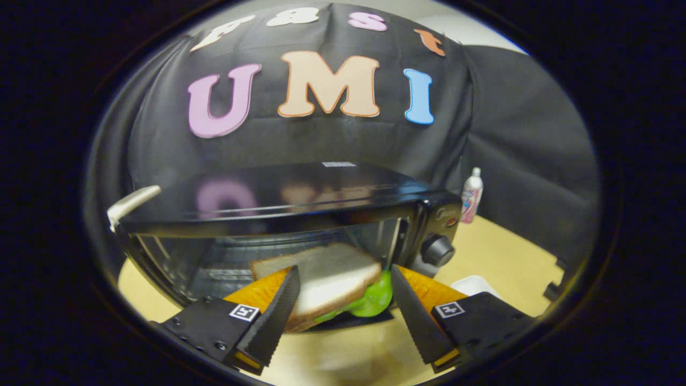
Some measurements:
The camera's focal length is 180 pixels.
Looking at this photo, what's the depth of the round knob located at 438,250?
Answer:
13.2 cm
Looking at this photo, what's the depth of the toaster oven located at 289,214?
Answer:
9.2 cm
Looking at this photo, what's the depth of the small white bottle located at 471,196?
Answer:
41.7 cm
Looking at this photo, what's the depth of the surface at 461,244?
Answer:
35.2 cm
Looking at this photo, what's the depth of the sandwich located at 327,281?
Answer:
13.6 cm
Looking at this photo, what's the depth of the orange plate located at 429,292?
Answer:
8.8 cm
